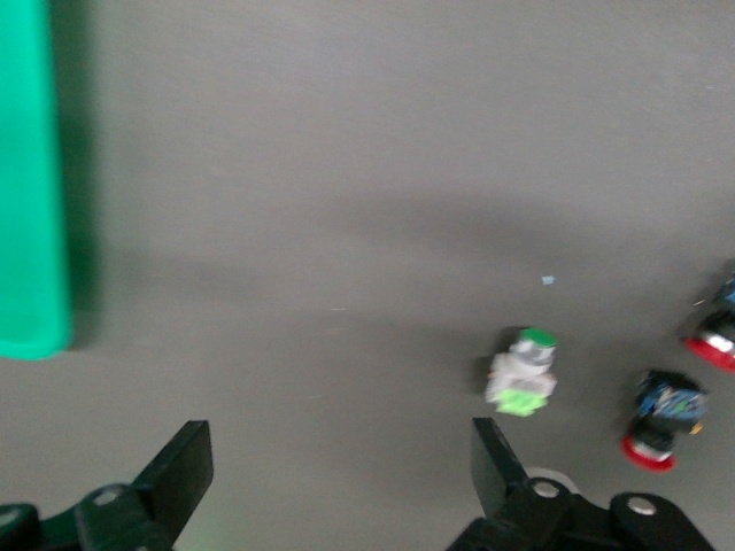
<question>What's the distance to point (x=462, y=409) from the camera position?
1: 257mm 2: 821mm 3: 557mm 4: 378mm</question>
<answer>4</answer>
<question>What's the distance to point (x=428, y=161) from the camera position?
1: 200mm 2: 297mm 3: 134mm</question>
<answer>2</answer>
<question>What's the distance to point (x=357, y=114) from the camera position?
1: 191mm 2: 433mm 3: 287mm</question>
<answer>3</answer>
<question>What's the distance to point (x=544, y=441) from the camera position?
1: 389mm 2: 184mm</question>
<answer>1</answer>
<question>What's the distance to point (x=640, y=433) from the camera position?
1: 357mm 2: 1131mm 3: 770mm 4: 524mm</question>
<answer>1</answer>
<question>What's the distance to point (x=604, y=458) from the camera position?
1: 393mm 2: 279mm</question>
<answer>1</answer>
